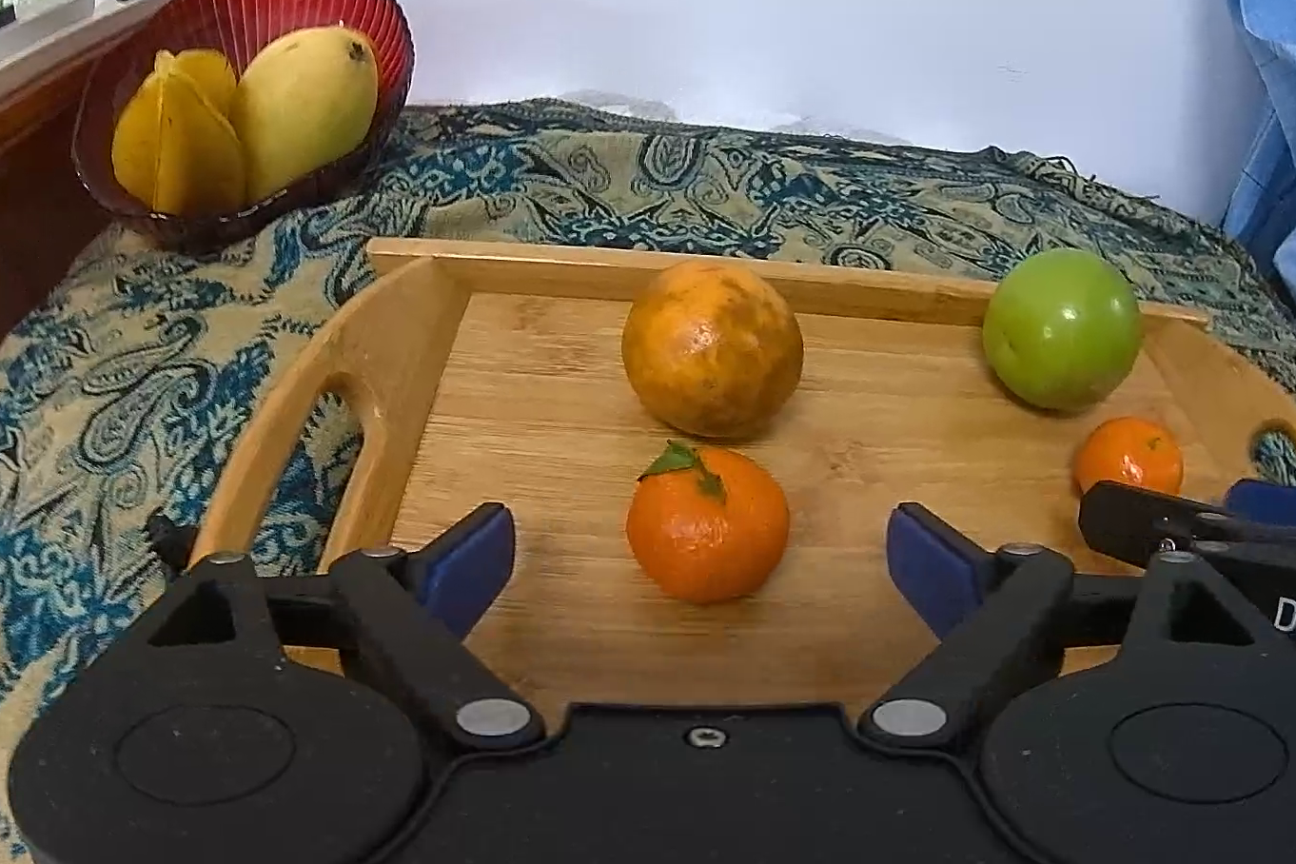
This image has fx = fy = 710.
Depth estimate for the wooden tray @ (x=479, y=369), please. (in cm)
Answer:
23cm
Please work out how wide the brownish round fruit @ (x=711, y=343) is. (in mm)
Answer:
51mm
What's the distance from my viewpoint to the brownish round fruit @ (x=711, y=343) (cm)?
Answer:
19cm
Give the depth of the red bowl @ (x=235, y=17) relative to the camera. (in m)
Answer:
0.37m
